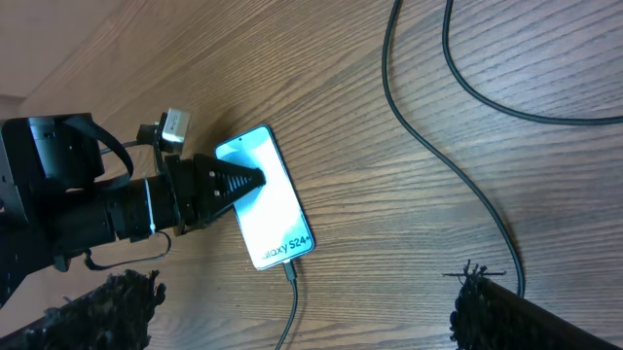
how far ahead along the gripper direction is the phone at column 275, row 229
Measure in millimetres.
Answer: 243
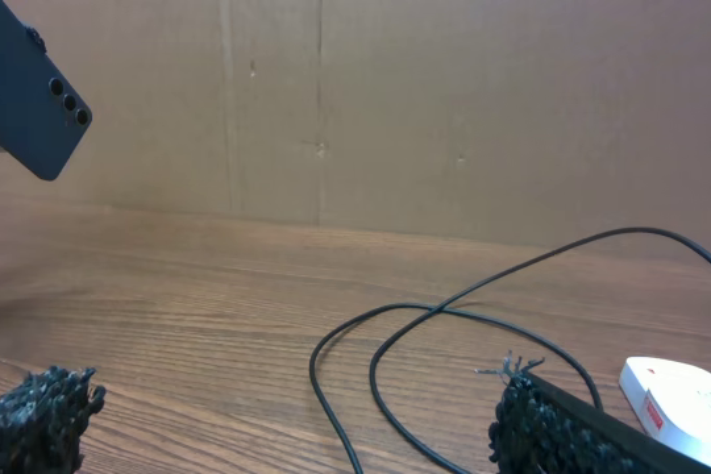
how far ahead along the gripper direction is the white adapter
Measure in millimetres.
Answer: 158
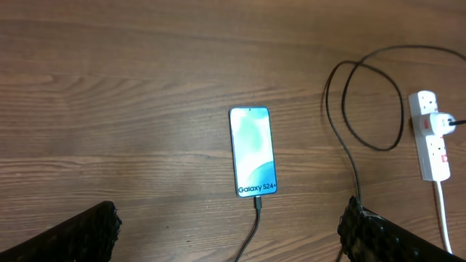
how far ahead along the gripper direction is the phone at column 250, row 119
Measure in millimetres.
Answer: 323
